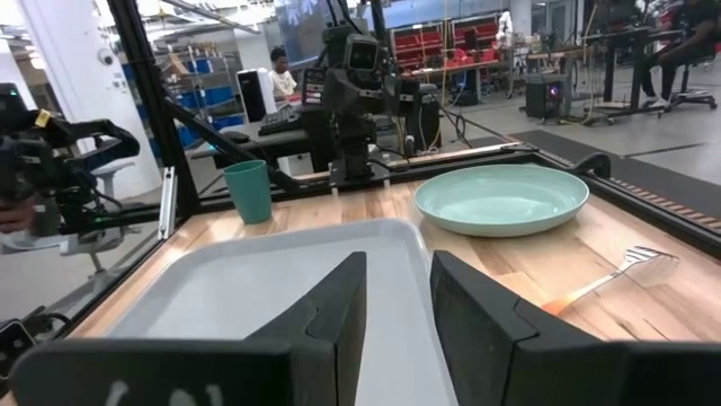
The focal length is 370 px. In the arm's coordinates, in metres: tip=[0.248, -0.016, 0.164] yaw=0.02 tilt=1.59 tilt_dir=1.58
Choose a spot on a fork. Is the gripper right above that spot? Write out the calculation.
Fork: at (639, 254)
Where the gripper would land: below the image
Offset right in the image ≈ 0.276 m
Offset up in the image ≈ 0.269 m
Image right, in the arm's axes = (cos(yaw), sin(yaw)) = (cos(0.02), sin(0.02)) = (1.000, 0.020)
Image up, in the arm's axes = (-sin(yaw), cos(yaw)) = (-0.020, 1.000)
Move = offset right × image right + offset up × image up = 0.276 × (1.000, 0.020) + 0.269 × (-0.020, 1.000) = (0.271, 0.275) m
New position = tip + move = (0.248, -0.016) + (0.271, 0.275) = (0.519, 0.259) m
Distance to move = √(0.271² + 0.275²) = 0.386 m
Lined up (within 0.02 m)? 0.386 ≥ 0.02, so no
